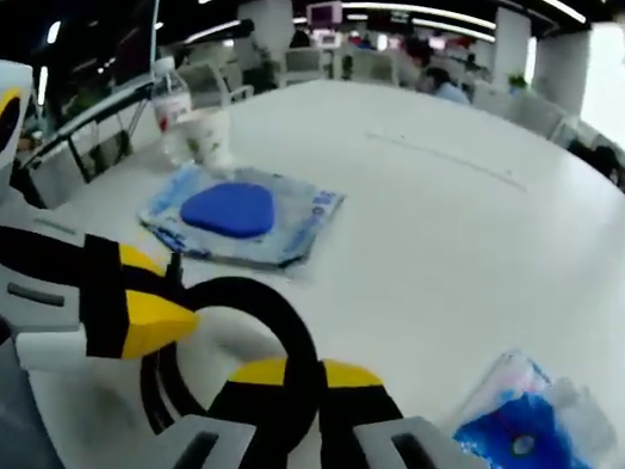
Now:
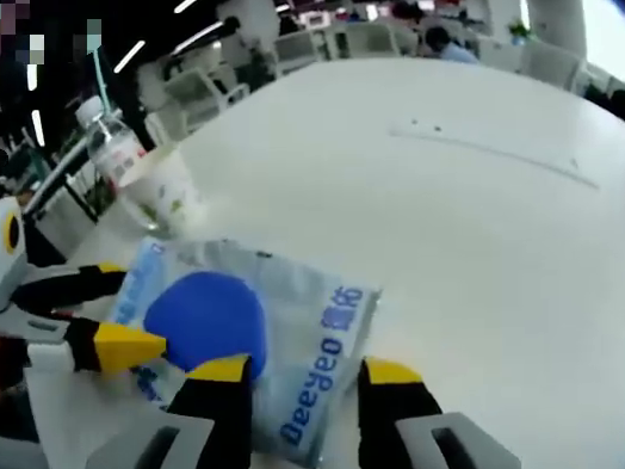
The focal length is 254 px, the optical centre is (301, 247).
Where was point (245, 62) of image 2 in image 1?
[254, 65]
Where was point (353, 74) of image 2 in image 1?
[352, 93]
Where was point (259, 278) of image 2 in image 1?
[272, 186]
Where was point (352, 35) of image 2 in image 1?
[358, 60]
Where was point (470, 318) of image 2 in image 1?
[401, 220]
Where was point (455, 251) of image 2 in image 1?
[395, 192]
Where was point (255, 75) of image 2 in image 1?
[262, 80]
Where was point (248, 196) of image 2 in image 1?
[263, 154]
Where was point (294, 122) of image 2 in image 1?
[298, 118]
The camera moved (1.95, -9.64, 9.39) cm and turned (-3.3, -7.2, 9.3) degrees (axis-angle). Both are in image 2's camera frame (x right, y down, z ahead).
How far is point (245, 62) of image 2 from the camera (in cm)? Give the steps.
Match in image 1: (254, 65)
Lens distortion: too large to triangulate
Depth ≈ 248.3 cm
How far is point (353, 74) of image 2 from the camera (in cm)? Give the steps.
Match in image 1: (352, 93)
Lens distortion: too large to triangulate
Depth ≈ 51.2 cm
